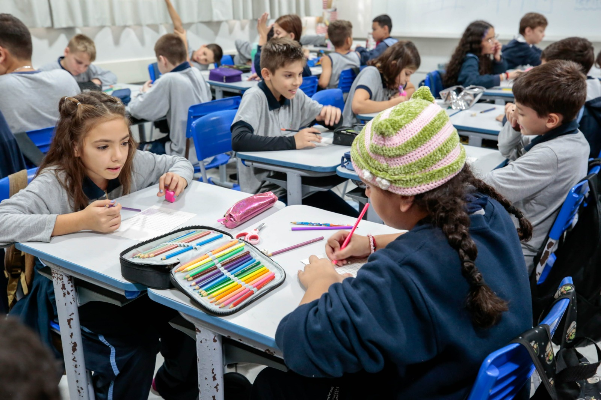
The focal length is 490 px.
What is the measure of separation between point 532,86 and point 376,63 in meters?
1.52

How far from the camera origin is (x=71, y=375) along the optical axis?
1530 millimetres

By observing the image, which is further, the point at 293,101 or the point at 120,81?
the point at 120,81

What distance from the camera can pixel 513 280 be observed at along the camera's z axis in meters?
0.94

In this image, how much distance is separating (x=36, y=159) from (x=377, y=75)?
2109 mm

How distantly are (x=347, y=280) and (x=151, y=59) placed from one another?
5.82m

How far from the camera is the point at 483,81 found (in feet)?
13.3

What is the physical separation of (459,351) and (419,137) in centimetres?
39

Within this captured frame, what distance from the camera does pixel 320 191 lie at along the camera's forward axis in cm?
242

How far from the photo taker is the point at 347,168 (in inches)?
81.3

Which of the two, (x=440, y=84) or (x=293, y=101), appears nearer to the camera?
(x=293, y=101)

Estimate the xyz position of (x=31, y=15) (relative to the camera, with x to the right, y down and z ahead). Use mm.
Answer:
(-2685, -1845, 4895)

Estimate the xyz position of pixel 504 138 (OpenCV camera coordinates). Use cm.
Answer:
(97, -29, 233)

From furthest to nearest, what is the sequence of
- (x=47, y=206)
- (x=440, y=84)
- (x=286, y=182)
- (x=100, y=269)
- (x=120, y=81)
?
(x=120, y=81) > (x=440, y=84) > (x=286, y=182) > (x=47, y=206) > (x=100, y=269)

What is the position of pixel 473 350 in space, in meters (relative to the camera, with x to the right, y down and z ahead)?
(0.31, 0.27, 0.88)

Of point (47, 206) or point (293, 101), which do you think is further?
point (293, 101)

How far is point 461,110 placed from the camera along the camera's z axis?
333cm

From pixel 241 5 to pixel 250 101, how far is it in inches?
191

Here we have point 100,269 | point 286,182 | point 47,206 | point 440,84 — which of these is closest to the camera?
point 100,269

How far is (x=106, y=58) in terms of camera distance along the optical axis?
18.8ft

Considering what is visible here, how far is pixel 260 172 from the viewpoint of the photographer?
96.7 inches

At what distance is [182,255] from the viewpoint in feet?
4.12

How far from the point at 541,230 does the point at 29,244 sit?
1774 mm
